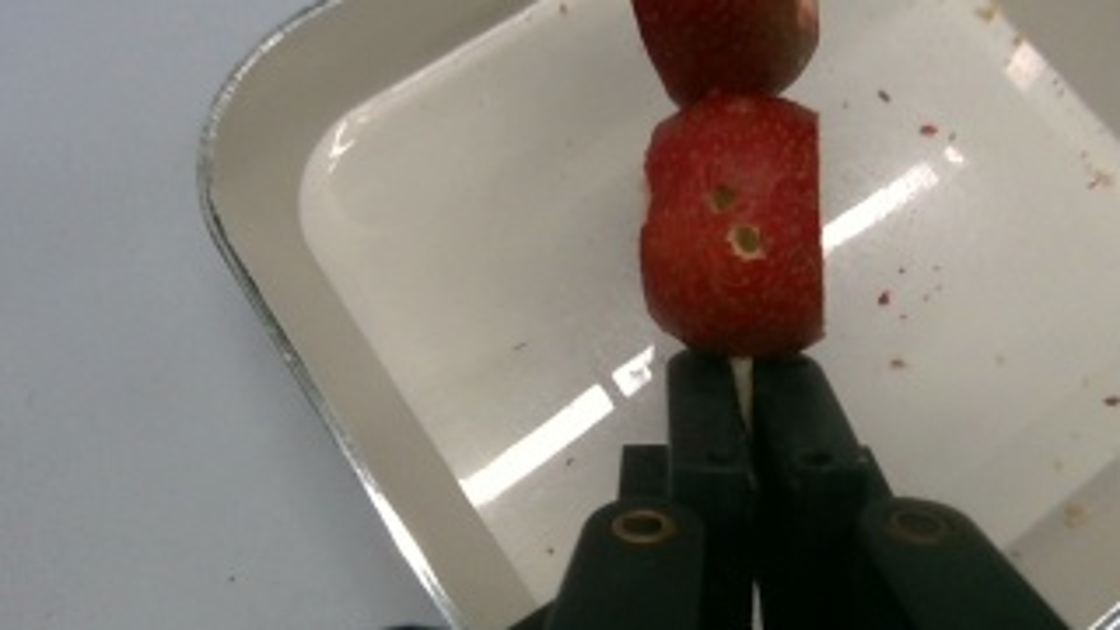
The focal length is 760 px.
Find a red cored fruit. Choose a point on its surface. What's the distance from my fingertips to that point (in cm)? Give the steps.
Where the fingertips would meet: at (723, 411), depth ≈ 11.4 cm
Red cored fruit: at (733, 229), depth ≈ 8.2 cm
Ahead = object depth − fingertip depth = 8.2 − 11.4 = -3.2 cm
Right of the fingertips ≈ -0.2 cm
Down from the fingertips ≈ -2.2 cm
Straight-line distance = √(ahead² + right² + down²) = √((-3.2)² + (-0.2)² + (-2.2)²) = 3.9 cm
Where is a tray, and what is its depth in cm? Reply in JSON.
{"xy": [1097, 351], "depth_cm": 13.1}
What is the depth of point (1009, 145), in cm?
14.0
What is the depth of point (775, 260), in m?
0.082
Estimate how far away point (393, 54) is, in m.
0.137
